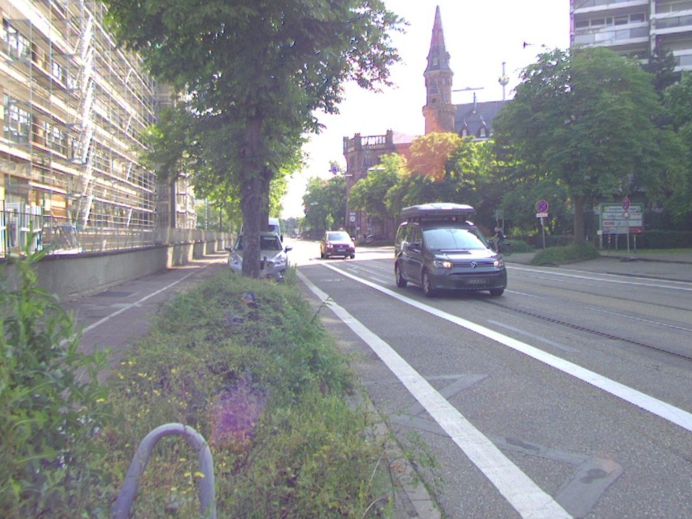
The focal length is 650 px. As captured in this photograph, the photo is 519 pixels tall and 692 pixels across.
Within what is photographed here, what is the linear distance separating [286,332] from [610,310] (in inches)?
318

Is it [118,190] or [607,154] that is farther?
[118,190]

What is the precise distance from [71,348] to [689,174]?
4033cm

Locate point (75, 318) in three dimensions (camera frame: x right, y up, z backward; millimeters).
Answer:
(-4767, -1002, -11031)

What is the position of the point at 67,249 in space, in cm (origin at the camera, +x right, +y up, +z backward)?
(-613, 22, -1367)

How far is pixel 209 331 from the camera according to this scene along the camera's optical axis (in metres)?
6.59

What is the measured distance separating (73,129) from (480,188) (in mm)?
35556

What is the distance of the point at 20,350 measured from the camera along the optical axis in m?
7.81

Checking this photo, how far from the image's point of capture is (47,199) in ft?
120

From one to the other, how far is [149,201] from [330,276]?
51798mm

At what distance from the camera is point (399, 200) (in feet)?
233

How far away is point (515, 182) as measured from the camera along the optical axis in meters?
59.8

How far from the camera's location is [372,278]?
73.5 ft

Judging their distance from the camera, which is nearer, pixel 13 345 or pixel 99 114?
pixel 13 345

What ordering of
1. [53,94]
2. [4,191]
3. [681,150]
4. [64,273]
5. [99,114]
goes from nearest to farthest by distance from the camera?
1. [64,273]
2. [4,191]
3. [681,150]
4. [53,94]
5. [99,114]

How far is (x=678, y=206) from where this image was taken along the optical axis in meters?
42.2

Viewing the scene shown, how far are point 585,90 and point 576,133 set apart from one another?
2.30 m

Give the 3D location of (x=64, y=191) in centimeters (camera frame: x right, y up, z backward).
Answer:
(-1910, 439, -4202)

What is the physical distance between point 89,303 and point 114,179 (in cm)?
3927

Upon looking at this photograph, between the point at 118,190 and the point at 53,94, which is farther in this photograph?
the point at 118,190

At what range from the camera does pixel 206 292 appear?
7869 mm

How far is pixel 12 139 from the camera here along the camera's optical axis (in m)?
36.2

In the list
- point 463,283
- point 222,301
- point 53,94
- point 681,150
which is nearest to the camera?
point 222,301
